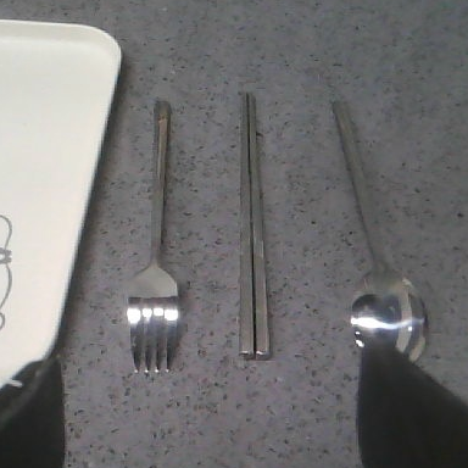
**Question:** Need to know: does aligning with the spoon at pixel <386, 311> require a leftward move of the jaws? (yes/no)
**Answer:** No

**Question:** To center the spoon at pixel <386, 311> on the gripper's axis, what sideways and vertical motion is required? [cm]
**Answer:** 8.6 cm to the right; 6.8 cm down

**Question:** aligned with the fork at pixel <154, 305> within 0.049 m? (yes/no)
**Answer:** No

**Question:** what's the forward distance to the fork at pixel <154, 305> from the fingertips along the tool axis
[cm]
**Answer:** Approximately 16.5 cm

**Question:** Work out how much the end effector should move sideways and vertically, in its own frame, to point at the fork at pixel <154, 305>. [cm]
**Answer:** 2.8 cm to the left; 6.4 cm down

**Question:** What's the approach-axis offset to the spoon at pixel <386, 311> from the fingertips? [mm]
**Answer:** Approximately 168 mm

